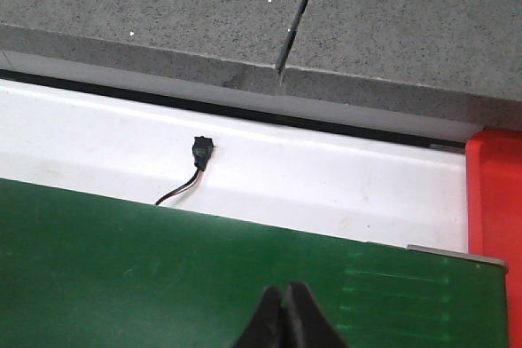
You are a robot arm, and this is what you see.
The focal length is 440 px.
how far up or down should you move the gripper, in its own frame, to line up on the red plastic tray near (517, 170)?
Down: 6.7 cm
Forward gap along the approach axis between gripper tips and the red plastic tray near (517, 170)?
36.5 cm
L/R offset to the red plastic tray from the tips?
Right: 25.2 cm
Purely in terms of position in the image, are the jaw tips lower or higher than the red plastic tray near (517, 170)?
Lower
